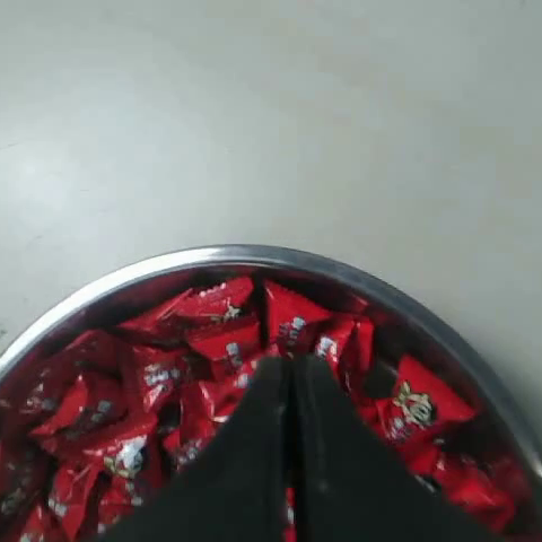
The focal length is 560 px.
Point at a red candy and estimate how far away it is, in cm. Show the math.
Location: (293, 315)
Edges: (272, 341), (300, 295)
Apparent size = √((300 - 272)² + (341 - 295)²) = 54 px
Real size ≈ 2.1 cm
Depth = focal length × real size / apparent size = 560 × 2.1 / 54 = 21.8 cm
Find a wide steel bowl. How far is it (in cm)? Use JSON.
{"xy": [132, 288], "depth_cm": 21.7}
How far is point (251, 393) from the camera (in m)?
0.097
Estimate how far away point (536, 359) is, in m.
0.214
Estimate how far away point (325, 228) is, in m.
0.244
